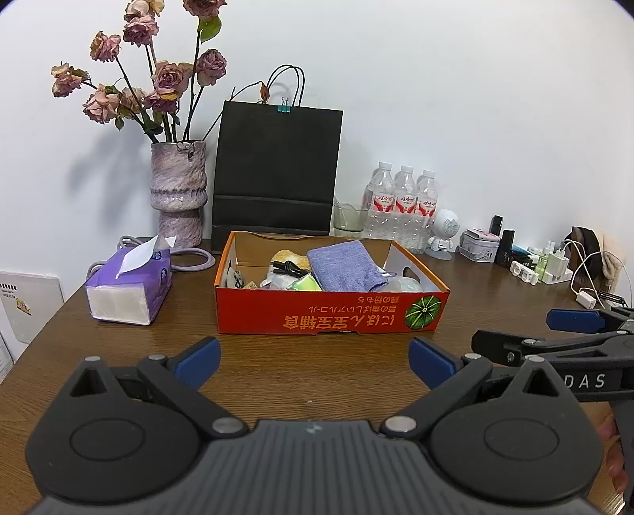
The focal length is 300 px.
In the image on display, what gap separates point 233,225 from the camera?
60.7 centimetres

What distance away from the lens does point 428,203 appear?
0.715m

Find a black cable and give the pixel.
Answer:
(287, 268)

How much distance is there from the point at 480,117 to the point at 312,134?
53.1 cm

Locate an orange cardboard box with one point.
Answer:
[317,313]

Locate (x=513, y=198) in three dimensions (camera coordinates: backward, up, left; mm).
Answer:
(-804, 226, -661)

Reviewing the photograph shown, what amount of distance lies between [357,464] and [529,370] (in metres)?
0.067

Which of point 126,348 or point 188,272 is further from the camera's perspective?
point 188,272

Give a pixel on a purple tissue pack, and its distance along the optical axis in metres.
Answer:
(130, 285), 0.333 metres

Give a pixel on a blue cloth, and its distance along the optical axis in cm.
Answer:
(340, 267), 46.5 cm

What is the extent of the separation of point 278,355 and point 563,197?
46.75 inches

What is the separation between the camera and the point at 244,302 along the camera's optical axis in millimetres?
353

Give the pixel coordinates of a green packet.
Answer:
[305, 283]

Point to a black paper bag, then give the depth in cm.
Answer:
(275, 174), 58.7 cm

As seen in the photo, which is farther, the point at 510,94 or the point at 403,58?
the point at 510,94

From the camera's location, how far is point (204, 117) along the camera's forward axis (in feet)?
1.994

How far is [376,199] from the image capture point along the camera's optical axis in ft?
2.272

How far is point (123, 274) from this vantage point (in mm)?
341

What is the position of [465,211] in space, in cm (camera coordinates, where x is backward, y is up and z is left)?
(-80.1, 16.7, -45.4)

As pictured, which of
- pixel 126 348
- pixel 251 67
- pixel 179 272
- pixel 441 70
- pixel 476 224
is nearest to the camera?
pixel 126 348

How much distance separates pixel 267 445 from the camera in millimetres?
52

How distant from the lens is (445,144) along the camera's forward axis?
71.1cm

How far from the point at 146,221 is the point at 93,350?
47.8cm
